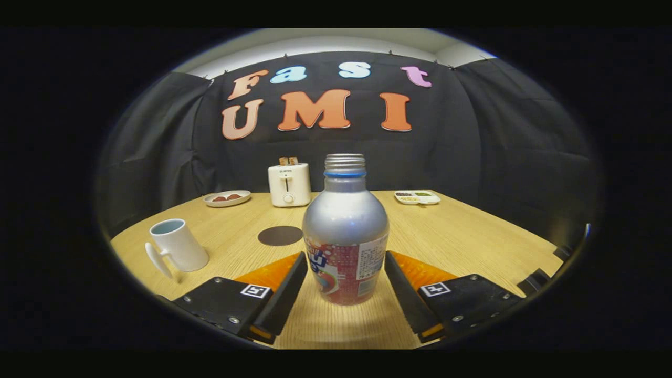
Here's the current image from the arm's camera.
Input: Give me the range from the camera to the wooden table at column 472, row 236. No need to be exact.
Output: 281 millimetres
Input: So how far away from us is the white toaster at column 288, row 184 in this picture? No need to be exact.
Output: 538 millimetres
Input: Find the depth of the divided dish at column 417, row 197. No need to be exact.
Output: 594 millimetres
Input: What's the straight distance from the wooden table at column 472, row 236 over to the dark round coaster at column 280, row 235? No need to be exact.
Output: 438 millimetres
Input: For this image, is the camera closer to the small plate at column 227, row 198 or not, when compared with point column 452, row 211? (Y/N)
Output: N
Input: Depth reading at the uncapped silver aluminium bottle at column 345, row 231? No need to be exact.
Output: 107 millimetres
